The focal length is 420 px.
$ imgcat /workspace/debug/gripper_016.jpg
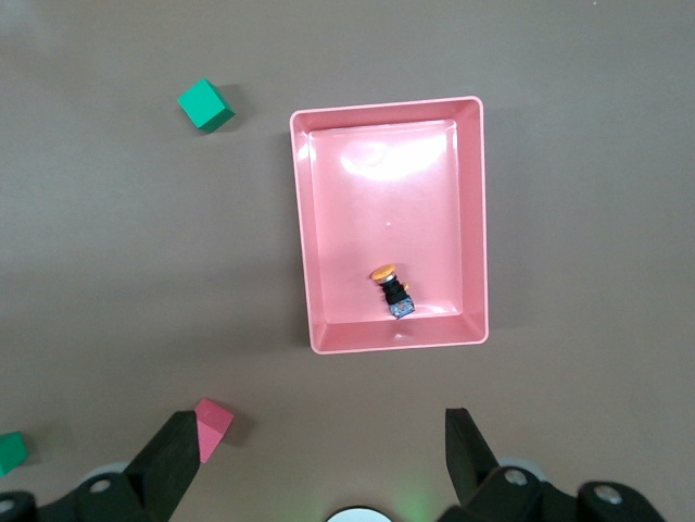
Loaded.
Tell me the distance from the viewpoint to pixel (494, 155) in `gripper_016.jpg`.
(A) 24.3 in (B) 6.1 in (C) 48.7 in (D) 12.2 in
A
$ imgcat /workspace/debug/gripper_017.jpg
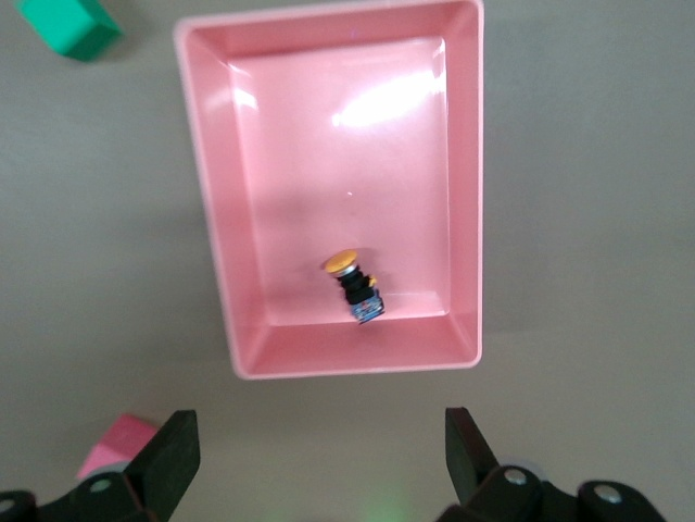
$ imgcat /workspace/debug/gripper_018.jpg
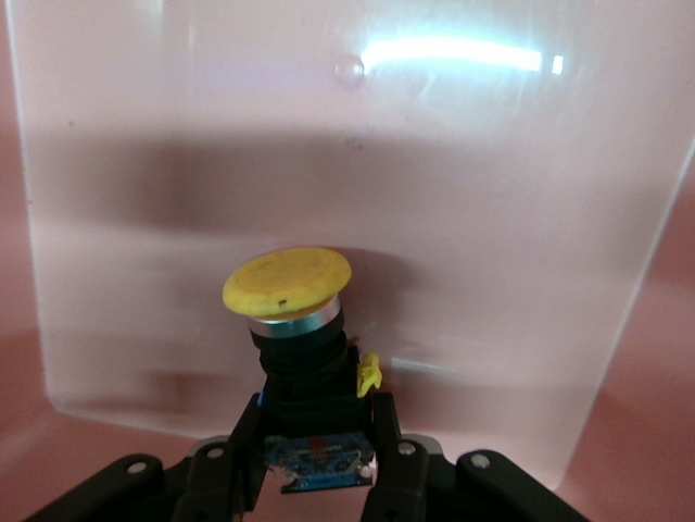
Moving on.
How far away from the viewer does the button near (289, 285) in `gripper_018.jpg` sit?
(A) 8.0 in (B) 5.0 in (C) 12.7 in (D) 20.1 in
B
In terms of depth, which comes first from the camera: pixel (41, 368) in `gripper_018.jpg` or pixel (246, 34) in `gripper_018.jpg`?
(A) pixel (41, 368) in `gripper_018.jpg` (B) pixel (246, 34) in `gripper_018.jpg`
B
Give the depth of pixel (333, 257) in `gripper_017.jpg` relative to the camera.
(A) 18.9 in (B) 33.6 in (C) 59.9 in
A
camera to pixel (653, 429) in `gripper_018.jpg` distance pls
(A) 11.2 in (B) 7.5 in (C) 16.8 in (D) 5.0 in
D
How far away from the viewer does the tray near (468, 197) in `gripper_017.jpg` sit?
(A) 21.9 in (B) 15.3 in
B
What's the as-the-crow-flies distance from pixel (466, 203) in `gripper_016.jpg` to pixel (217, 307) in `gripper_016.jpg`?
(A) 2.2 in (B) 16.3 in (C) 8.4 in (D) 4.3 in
B
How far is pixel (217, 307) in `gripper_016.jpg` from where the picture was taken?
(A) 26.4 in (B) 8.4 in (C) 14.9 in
A
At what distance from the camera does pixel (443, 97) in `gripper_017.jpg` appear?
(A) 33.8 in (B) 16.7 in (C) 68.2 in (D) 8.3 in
B
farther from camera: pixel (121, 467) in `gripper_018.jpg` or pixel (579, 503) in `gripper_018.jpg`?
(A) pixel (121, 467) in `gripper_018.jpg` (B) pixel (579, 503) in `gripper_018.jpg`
B
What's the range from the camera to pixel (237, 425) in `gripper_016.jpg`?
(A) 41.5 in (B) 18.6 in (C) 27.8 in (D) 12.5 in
C
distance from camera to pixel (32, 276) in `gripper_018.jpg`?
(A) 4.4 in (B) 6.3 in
B
